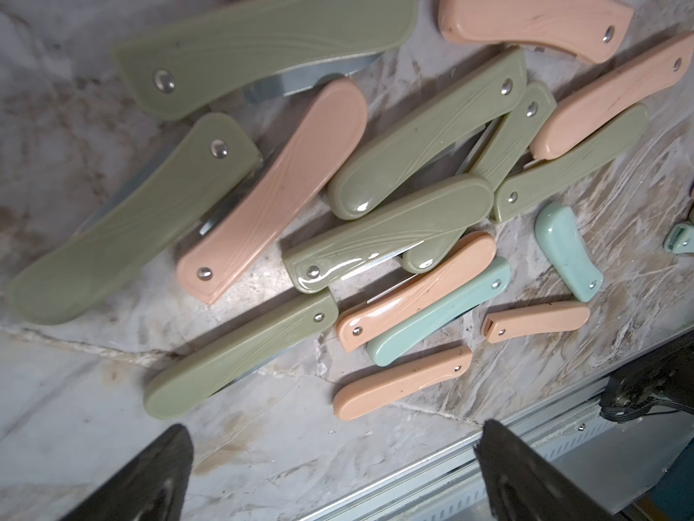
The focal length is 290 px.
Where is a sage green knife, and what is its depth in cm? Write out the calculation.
Pixel: (486, 94)
Endpoints: (330, 205), (525, 64)
Span in pixels = √((525 − 330)² + (205 − 64)²) = 241 px
True span ≈ 9.9 cm
Depth = focal length × true span / span in pixels = 290 × 9.9 / 241 = 11.9 cm
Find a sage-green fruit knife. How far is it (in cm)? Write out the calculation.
Pixel: (237, 353)
Endpoints: (144, 408), (333, 298)
Span in pixels = √((333 − 144)² + (408 − 298)²) = 219 px
True span ≈ 9.6 cm
Depth = focal length × true span / span in pixels = 290 × 9.6 / 219 = 12.7 cm
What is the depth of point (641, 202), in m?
0.204
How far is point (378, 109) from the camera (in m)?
0.120
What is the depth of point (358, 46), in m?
0.100
